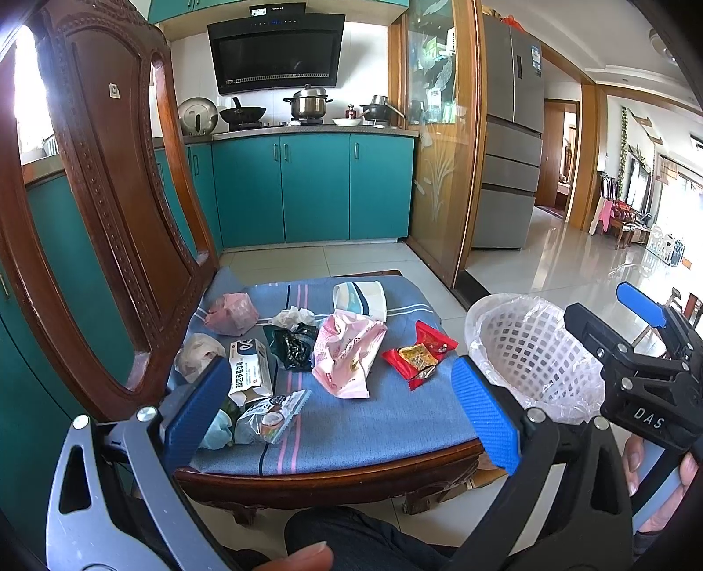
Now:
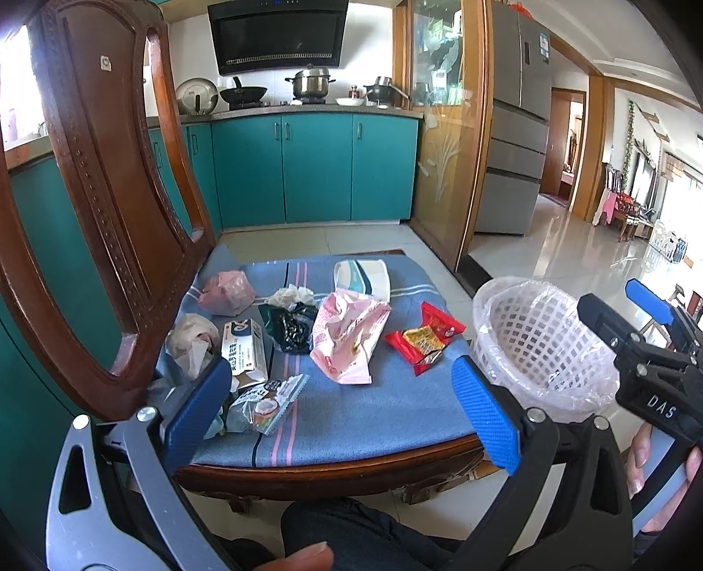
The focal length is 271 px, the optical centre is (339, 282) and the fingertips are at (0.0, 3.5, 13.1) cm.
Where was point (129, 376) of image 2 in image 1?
[143, 392]
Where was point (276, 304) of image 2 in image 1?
[279, 325]
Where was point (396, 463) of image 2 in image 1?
[394, 470]
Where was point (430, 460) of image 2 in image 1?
[425, 468]
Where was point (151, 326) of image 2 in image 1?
[162, 345]
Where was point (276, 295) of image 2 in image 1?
[279, 317]
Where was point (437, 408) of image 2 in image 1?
[431, 419]
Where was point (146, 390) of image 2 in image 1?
[158, 405]
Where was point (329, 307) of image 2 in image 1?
[329, 328]
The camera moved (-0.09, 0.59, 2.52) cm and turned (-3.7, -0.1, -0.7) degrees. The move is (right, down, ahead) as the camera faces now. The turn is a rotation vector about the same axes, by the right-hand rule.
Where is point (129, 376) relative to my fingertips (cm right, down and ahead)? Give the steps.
Match in image 1: (143, 392)
Lens distortion: too large to triangulate
Depth by eye: about 19.7 cm
Right of the camera: about -20.9 cm
Down from the camera: about 9.3 cm
From the fingertips = (right, down, depth) - fingertips = (-20.9, 9.3, 19.7) - (0.0, 3.5, 13.1) = (-20.9, 5.8, 6.6) cm
If I closed now, would that point be between the fingertips? no
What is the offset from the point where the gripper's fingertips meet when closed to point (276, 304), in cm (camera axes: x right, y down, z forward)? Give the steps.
Match in image 1: (279, 325)
Lens distortion: small
Corrected for the turn = (279, 325) rotated by (3.7, 0.1, 0.7) degrees = (280, 306)
Shift in x = 280 - 276 = 4 px, too small to triangulate
Depth by eye: about 36.3 cm
Right of the camera: about -8.6 cm
Down from the camera: about 2.9 cm
From the fingertips = (right, down, depth) - fingertips = (-8.6, 2.9, 36.3) - (0.0, 3.5, 13.1) = (-8.6, -0.6, 23.2) cm
If I closed now, would that point be between the fingertips? no
